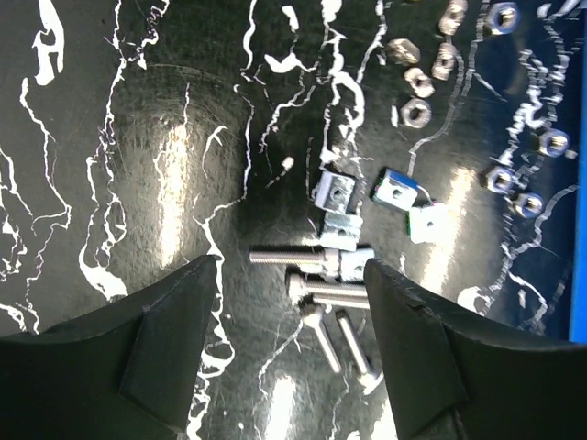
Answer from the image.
Input: For a person facing the camera, which one is on their right, the screw at (368,375) or the small hex nut at (500,178)?
Output: The screw.
Input: If I'm looking into the lens and want the screw at (368,375) moved next to the small hex nut at (500,178), do I move it to my right or left?
Output: Left.
Input: In top-left-origin pixel coordinates, would checking whether the y of the screw at (368,375) is below the y of the silver nut at (416,114) numerically return true?
Output: No.
Input: Tearing strips off a print of this image starting at its bottom, which of the screw at (368,375) or the silver nut at (416,114) is torn away first?
Output: The screw.
